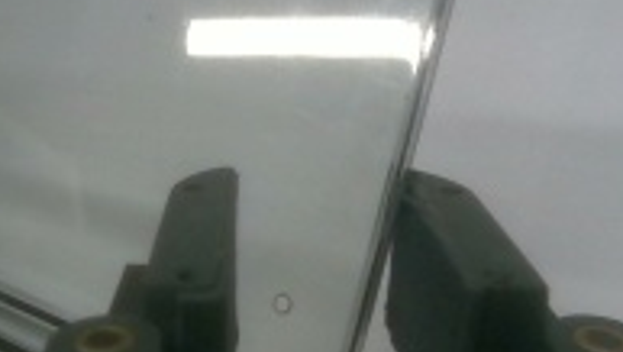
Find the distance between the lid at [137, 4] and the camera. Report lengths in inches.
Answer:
Depth: 8.3 inches.
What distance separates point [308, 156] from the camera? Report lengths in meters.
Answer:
The depth is 0.167 meters.
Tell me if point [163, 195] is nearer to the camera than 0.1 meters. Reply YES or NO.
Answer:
NO
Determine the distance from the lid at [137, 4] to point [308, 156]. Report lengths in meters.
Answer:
Around 0.083 meters, point to point.
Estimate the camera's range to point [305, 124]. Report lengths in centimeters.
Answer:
Around 17.1 centimeters.
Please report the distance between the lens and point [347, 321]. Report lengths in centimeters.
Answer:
Approximately 14.9 centimeters.
